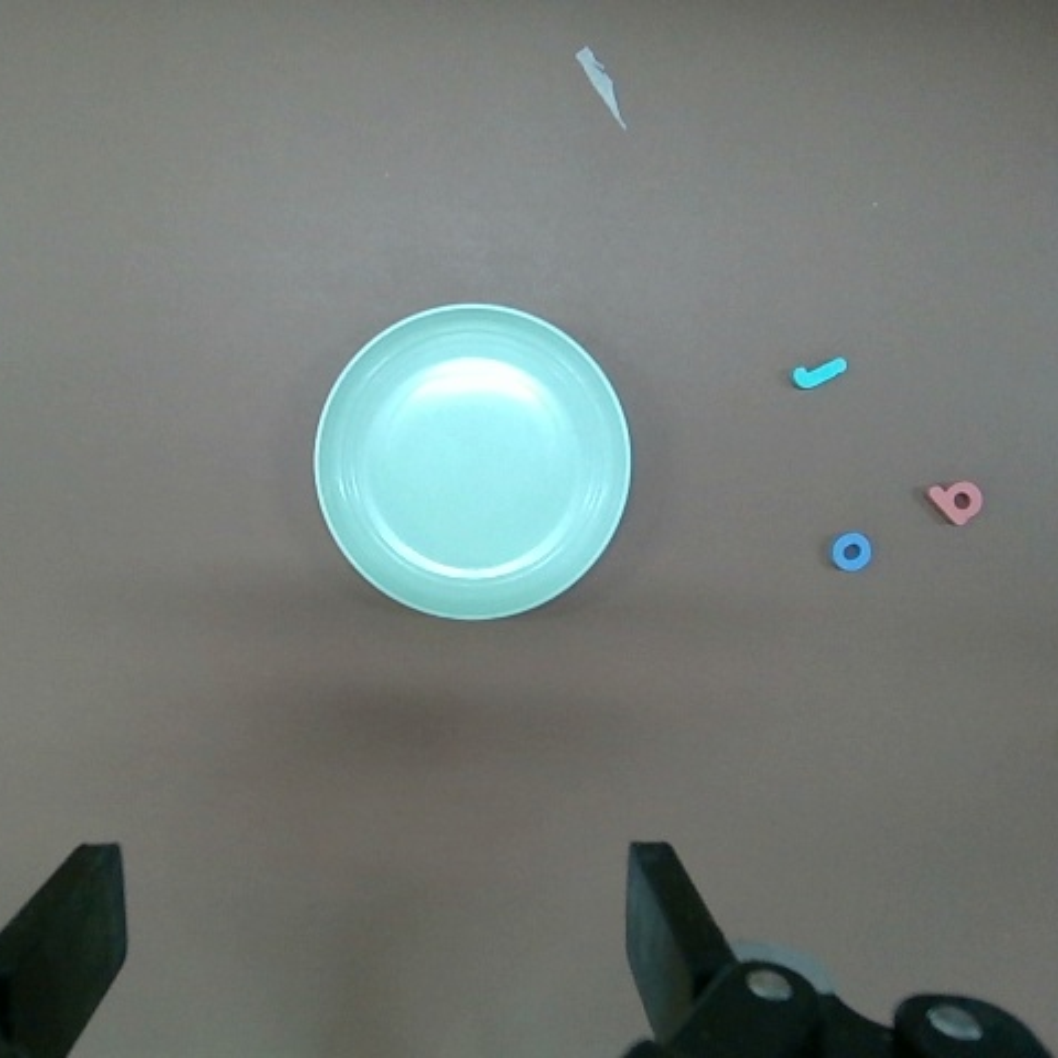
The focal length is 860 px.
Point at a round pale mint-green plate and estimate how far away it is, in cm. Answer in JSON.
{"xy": [472, 461], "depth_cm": 55.5}
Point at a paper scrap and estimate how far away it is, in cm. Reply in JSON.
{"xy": [589, 60], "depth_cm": 52.1}
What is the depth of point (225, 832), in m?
0.604
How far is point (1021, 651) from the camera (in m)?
0.563
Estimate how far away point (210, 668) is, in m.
0.587
